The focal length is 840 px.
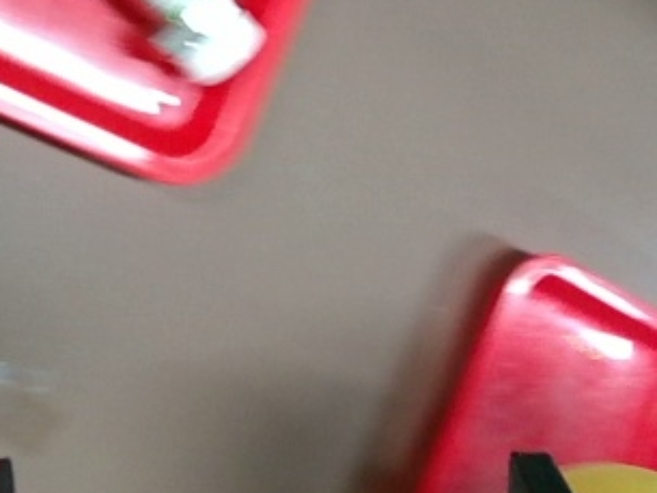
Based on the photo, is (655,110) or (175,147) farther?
(655,110)

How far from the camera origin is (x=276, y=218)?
47.1cm

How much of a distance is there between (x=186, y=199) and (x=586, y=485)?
234 millimetres

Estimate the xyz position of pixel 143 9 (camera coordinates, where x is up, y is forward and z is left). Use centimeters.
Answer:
(11.8, 40.3, 9.2)

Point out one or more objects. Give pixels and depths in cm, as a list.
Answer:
- tray (582, 351): 62.4 cm

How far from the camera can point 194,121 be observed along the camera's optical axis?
42.3 centimetres

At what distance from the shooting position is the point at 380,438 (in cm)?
54.4

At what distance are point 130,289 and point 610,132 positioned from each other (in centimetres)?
36.8

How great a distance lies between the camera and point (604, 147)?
0.604 m

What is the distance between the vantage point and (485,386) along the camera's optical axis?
1.874 feet

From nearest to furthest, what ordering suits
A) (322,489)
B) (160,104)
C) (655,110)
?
(160,104)
(322,489)
(655,110)

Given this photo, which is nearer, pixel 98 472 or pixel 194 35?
pixel 194 35

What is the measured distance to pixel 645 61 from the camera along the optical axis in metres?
0.612

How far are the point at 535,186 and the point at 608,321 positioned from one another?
0.124m

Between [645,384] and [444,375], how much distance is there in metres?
0.203

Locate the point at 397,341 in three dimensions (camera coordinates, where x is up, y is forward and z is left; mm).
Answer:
(-58, 536, -43)

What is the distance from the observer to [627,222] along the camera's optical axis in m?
0.634

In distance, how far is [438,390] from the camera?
56.2cm
